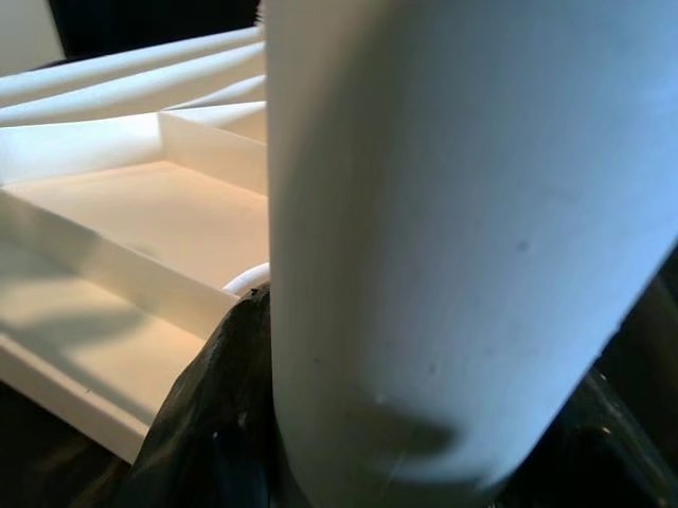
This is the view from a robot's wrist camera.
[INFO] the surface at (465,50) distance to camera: 4.1 centimetres
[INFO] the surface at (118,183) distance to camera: 26.8 centimetres
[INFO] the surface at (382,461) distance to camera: 5.5 centimetres
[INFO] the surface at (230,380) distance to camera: 6.1 centimetres
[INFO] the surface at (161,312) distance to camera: 18.1 centimetres
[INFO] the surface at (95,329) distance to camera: 17.2 centimetres
